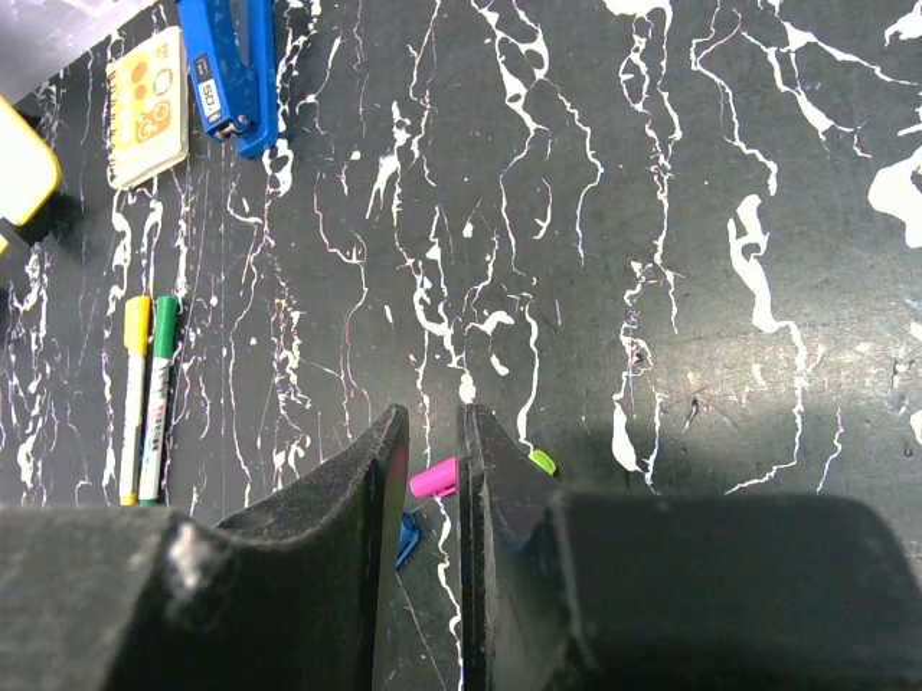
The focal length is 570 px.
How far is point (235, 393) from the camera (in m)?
0.345
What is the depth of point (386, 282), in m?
0.295
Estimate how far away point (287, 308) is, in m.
0.329
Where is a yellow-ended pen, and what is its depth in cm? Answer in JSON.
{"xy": [139, 305], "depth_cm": 39.0}
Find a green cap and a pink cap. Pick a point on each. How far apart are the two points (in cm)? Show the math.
Green cap: at (167, 305), depth ≈ 37.5 cm
Pink cap: at (437, 481), depth ≈ 25.6 cm
Gap across the image ≈ 20.5 cm
Depth gap = 37.5 - 25.6 = 11.9 cm
Distance = sqrt(gap across the image^2 + depth gap^2) = sqrt(20.5^2 + 11.9^2) = 23.7 cm
